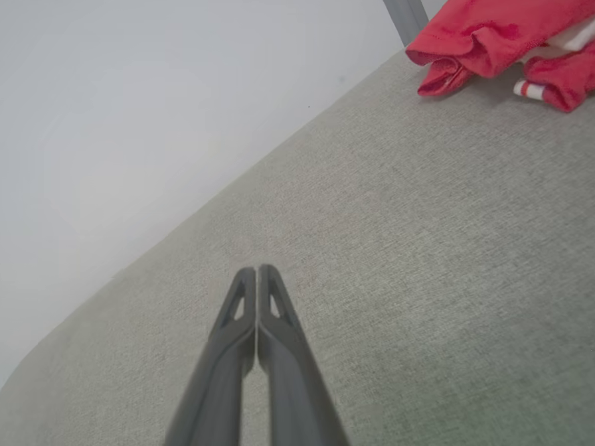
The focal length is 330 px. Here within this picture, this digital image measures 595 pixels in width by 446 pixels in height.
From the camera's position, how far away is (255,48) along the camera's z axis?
1.662 feet

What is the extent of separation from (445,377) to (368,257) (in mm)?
78

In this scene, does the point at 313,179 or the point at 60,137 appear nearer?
the point at 313,179

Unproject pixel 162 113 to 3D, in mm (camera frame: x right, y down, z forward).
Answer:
(-223, -183, 514)

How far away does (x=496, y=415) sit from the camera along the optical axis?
13.9 cm

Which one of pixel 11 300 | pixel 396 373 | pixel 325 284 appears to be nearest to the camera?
pixel 396 373

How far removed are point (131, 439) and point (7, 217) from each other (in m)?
0.508

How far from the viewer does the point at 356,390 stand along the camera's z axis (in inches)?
6.73

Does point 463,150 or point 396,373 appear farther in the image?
point 463,150

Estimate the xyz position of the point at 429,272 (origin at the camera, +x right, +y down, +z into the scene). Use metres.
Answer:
(0.070, 0.027, 0.187)

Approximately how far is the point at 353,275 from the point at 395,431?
0.084m

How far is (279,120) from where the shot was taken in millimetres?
575

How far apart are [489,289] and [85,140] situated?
57.6 cm

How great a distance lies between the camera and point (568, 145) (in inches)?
7.45

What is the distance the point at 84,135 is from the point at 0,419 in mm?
460

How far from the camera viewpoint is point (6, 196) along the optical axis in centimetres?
49.1

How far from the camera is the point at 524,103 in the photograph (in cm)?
22.2

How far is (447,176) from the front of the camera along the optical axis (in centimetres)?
21.8

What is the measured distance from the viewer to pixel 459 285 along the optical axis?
174mm

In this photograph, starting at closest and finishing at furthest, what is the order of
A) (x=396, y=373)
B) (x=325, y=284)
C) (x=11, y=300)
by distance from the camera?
1. (x=396, y=373)
2. (x=325, y=284)
3. (x=11, y=300)

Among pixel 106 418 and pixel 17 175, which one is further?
pixel 17 175

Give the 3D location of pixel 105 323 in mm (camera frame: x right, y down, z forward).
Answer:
(-238, 126, 378)
